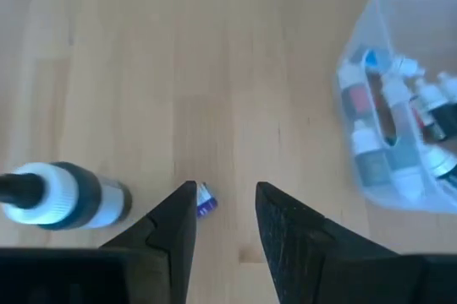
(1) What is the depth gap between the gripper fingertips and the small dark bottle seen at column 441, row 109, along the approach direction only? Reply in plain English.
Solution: The fingertips would draw level with the small dark bottle seen at column 441, row 109 after a forward move of 9.5 centimetres.
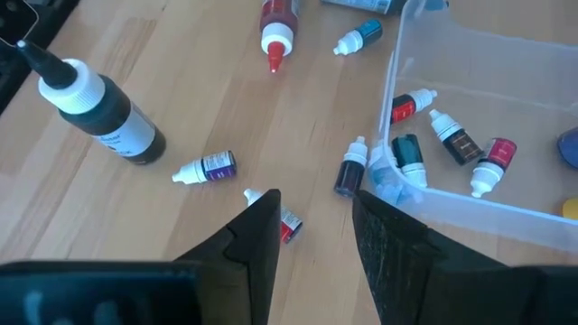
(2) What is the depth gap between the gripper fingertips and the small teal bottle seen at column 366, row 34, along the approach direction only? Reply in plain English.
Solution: The fingertips would draw level with the small teal bottle seen at column 366, row 34 after a forward move of 18.9 centimetres.
